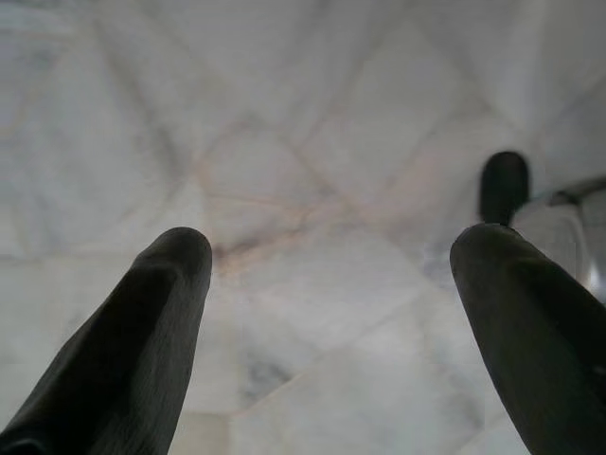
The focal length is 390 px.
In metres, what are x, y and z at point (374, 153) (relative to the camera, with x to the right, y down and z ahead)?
(0.104, -0.111, 0.583)

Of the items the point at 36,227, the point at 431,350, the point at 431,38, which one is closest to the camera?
the point at 431,38

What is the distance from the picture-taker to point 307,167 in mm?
599

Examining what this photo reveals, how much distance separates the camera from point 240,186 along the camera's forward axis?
24.38 inches

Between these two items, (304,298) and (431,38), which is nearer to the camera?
(431,38)

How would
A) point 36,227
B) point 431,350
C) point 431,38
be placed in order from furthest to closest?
point 36,227
point 431,350
point 431,38

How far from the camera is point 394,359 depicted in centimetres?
63.1

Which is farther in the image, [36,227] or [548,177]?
[36,227]

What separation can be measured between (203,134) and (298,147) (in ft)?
0.512

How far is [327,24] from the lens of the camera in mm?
561

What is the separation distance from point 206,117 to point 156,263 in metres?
0.575

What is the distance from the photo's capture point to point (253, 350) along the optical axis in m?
0.663

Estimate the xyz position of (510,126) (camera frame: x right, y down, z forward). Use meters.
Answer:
(0.297, -0.145, 0.553)

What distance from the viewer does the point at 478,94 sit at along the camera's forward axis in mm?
552

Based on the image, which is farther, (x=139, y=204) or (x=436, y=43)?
(x=139, y=204)

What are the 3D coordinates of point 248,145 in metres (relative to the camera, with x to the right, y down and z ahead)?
(-0.090, -0.128, 0.606)

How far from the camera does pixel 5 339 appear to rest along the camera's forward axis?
31.04 inches

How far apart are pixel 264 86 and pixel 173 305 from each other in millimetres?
566

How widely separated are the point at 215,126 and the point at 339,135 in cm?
19.7

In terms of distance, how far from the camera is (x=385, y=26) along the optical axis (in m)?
0.552

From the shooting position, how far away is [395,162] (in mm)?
581

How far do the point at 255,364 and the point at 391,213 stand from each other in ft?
1.140

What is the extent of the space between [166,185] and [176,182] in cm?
2.0
